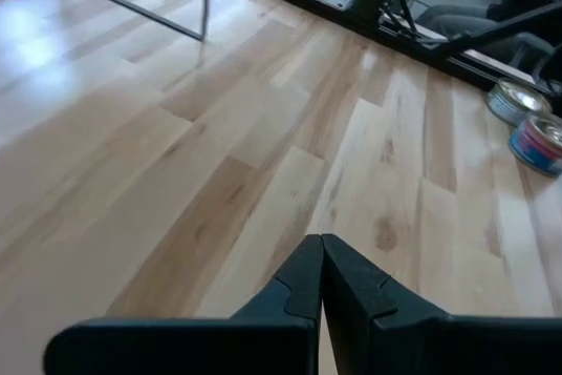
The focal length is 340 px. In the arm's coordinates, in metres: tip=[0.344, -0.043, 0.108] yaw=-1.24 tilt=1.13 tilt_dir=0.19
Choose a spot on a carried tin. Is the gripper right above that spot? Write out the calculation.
Carried tin: at (549, 145)
Going straight down, the gripper lands at: (250, 366)
Offset right in the picture ≈ 0.342 m
Offset up in the picture ≈ 0.266 m
Picture right, in the arm's axes = (cos(yaw), sin(yaw)) = (cos(-1.24), sin(-1.24)) = (0.325, -0.946)
Picture up, in the arm's axes = (-sin(yaw), cos(yaw)) = (0.946, 0.325)
Move = offset right × picture right + offset up × picture up = 0.342 × (0.325, -0.946) + 0.266 × (0.946, 0.325) = (0.363, -0.237) m
New position = tip + move = (0.344, -0.043) + (0.363, -0.237) = (0.707, -0.280) m
Length of the move = √(0.363² + (-0.237)²) = 0.434 m
Lined up (within 0.02 m)? 0.434 ≥ 0.02, so no
